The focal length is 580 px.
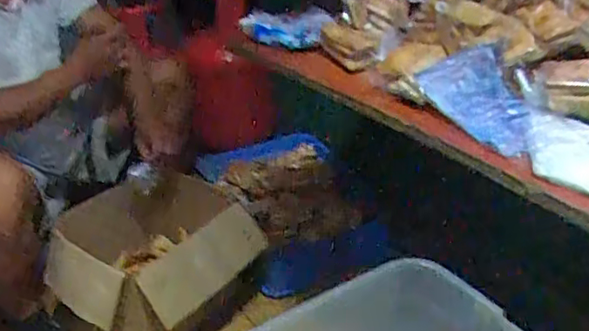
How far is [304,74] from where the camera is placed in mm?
846

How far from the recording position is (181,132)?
4.799 feet

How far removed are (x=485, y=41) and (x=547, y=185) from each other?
0.191 metres

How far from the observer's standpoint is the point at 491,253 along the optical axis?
1.996 ft

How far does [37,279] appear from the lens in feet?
3.935

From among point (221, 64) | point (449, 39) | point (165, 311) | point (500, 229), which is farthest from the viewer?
point (165, 311)

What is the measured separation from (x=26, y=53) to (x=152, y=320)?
64.4 centimetres

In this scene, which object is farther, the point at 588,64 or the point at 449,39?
the point at 449,39

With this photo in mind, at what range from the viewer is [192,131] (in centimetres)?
146.7

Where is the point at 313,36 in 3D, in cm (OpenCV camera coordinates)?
(2.7, -18.5, 82.5)

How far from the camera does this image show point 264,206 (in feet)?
4.690

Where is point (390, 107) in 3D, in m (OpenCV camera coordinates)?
(0.110, -0.066, 0.661)

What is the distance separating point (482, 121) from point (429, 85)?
7.3 cm

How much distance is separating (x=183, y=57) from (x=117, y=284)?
0.447 m

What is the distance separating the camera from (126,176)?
1362 mm

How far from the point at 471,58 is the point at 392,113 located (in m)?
0.105

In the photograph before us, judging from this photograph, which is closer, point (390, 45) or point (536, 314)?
point (536, 314)

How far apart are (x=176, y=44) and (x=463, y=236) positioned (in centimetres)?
66.1

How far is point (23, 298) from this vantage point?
4.221 feet

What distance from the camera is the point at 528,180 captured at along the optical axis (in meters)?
0.538

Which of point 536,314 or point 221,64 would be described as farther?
point 221,64

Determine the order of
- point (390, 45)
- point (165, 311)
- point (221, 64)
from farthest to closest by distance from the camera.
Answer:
point (165, 311) → point (221, 64) → point (390, 45)

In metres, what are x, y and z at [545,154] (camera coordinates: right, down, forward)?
(0.233, -0.010, 0.535)
